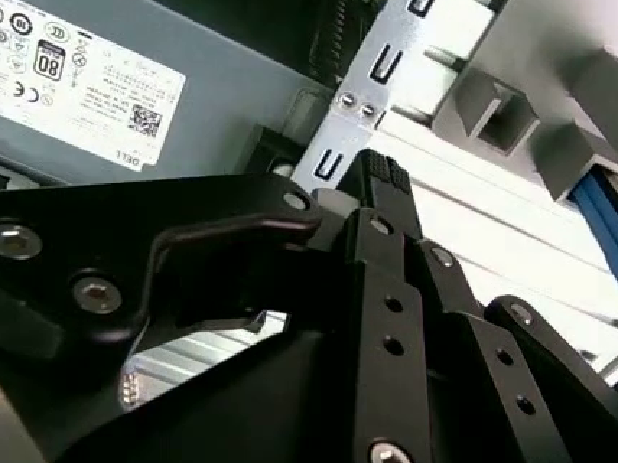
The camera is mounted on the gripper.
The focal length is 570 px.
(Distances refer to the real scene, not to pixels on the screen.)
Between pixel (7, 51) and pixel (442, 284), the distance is 16.0 centimeters.
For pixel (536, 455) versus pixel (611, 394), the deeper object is pixel (611, 394).
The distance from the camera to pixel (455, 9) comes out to 31.7 centimeters.
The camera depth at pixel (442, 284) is 11.5 centimeters.
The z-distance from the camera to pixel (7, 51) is 18.8 centimeters.
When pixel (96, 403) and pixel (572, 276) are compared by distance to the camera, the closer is pixel (96, 403).
